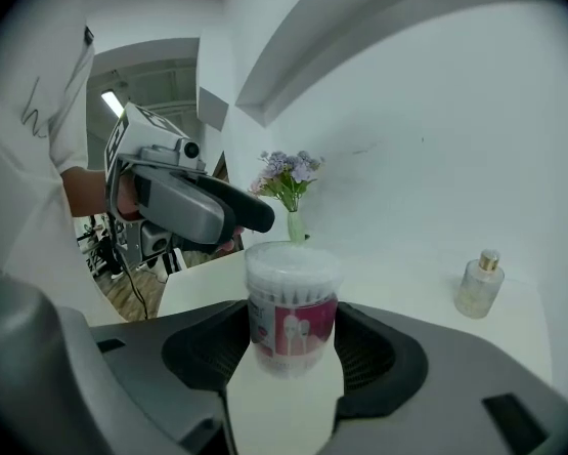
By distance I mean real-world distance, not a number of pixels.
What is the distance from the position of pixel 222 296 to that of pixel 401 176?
20.45 inches

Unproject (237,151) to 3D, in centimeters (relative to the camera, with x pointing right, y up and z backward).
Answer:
(-25.2, 41.2, -77.9)

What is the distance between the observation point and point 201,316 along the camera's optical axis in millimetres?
65

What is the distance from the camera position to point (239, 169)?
31.57 inches

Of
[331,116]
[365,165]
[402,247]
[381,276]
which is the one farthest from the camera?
[331,116]

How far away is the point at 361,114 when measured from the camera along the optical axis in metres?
0.341

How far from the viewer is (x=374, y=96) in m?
0.292

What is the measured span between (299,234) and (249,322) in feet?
1.425

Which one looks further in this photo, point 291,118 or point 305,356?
point 291,118

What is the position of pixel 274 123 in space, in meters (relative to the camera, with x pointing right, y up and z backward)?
(-0.052, 0.538, -0.718)

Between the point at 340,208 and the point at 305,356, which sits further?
the point at 340,208

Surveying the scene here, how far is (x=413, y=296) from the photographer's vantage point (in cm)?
21.8

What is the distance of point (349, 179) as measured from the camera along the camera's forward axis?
17.63 inches

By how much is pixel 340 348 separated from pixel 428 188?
1.233 feet

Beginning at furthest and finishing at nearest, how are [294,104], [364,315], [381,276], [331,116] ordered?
[294,104], [331,116], [381,276], [364,315]

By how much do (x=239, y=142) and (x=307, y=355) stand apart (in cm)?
91.7

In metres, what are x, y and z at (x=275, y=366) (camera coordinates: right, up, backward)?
(-0.006, -0.089, -0.080)

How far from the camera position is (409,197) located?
0.303m

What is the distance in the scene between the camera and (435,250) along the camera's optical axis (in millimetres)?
269

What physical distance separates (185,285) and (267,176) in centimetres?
40.3

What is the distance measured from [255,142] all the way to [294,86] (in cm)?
37.5

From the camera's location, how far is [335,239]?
54.4cm

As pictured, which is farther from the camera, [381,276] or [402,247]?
[402,247]
